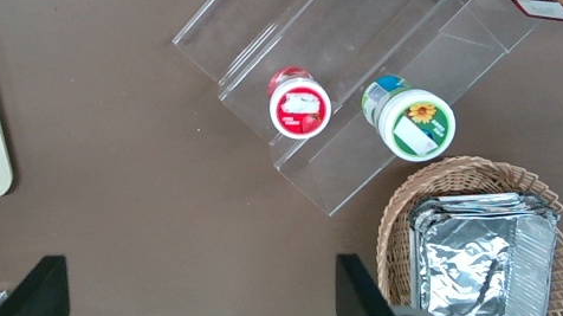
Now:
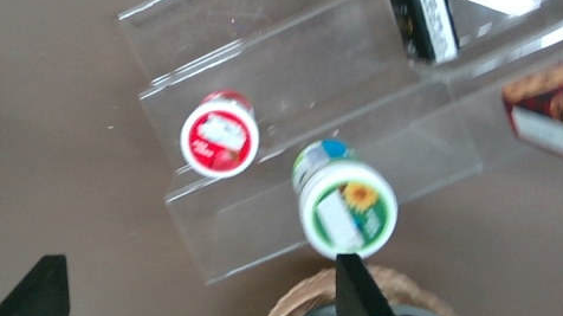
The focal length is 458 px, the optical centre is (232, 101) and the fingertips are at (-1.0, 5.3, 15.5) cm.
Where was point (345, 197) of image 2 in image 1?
[412, 117]
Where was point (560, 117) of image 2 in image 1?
out of view
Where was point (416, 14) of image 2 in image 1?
out of view
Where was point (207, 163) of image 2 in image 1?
[298, 130]
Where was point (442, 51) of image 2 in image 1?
out of view
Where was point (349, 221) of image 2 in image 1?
[421, 133]
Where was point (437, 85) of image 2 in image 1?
[449, 0]
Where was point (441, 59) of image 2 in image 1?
out of view
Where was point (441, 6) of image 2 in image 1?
out of view
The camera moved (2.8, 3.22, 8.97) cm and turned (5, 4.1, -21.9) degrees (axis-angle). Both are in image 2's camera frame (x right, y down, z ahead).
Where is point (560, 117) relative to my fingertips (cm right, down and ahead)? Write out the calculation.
Same point in image 1: out of view, so can't triangulate
Depth ≈ 26.9 cm
Right of the camera ≈ 19.5 cm
Down from the camera ≈ 1.0 cm
Offset = (right, down, depth) − fingertips = (19.5, 1.0, 26.9) − (-1.0, 5.3, 15.5) = (20.5, -4.3, 11.4) cm
Is that point where the fingertips would close? no
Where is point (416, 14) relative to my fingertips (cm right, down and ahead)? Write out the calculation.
Same point in image 1: out of view, so can't triangulate
Depth ≈ 33.5 cm
Right of the camera = (x − centre x) × depth ÷ focal length = (416 − 232) × 33.5 ÷ 458 = 13.5 cm
Down from the camera = (y − centre y) × depth ÷ focal length = (14 − 101) × 33.5 ÷ 458 = -6.4 cm
Offset = (right, down, depth) − fingertips = (13.5, -6.4, 33.5) − (-1.0, 5.3, 15.5) = (14.5, -11.7, 18.0) cm
Is that point where the fingertips would close? no
